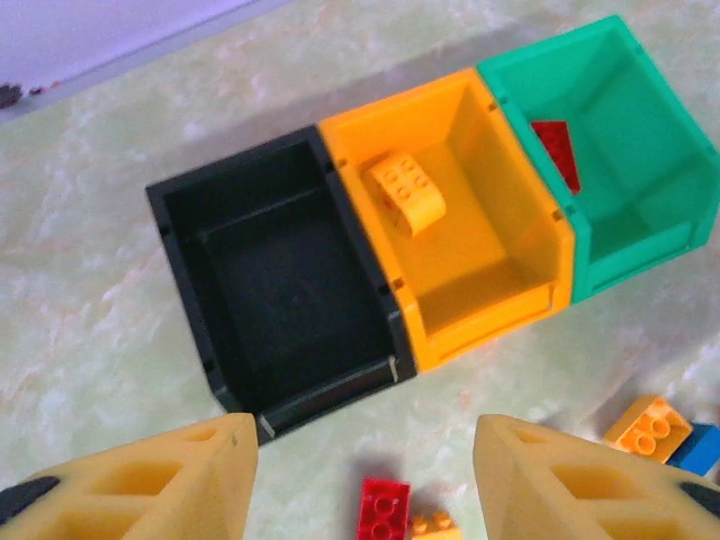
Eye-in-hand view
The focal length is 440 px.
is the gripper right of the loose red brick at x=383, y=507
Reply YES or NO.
NO

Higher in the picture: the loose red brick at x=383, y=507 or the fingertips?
the fingertips

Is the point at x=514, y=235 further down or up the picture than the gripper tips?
up

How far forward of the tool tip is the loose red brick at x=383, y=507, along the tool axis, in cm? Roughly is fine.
11 centimeters

